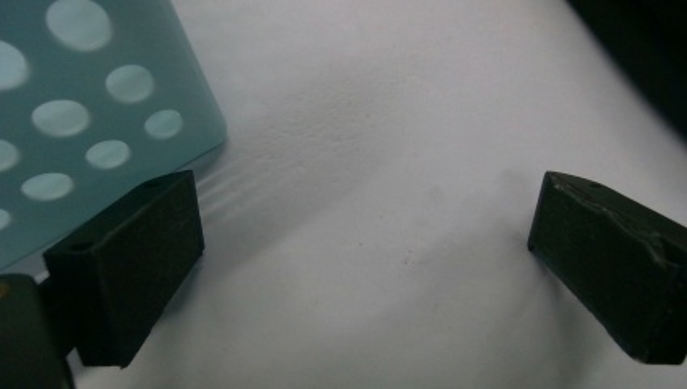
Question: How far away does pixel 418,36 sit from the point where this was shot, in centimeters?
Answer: Its depth is about 13.4 cm.

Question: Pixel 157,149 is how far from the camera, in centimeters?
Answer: Looks like 9.9 cm.

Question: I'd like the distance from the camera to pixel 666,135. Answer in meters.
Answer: Estimated at 0.114 m.

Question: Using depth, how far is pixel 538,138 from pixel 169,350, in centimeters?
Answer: Straight line: 12.6 cm.

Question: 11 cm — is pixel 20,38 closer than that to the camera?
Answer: yes

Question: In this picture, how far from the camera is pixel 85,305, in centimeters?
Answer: 5.5 cm or so.

